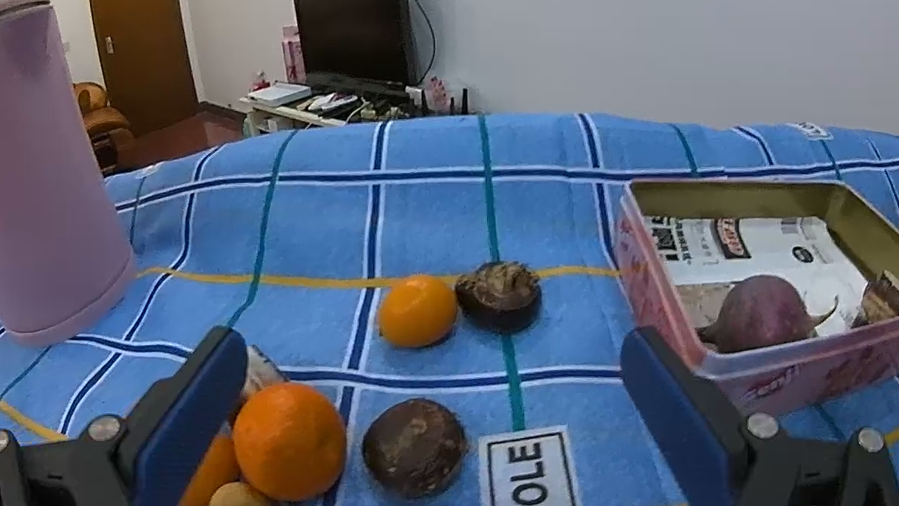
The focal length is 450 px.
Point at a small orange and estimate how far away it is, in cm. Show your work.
Pixel: (418, 312)
Endpoints: (376, 312), (458, 312)
Size in the image = 458 - 376 = 82 px
Real size ≈ 4.2 cm
Distance = focal length * real size / size in the image = 450 * 4.2 / 82 = 23.0 cm
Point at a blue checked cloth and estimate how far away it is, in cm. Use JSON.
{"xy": [335, 214], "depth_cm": 30.6}
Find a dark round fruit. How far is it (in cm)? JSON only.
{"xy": [414, 448], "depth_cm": 14.8}
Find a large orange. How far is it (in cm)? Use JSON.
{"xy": [291, 443], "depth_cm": 13.6}
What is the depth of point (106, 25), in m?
3.047
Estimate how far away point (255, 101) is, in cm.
216.4
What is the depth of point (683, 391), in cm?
7.6
